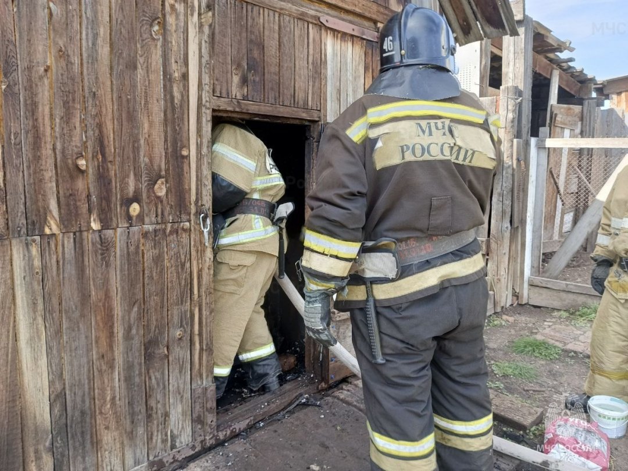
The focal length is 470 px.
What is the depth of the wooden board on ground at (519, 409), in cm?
335.0
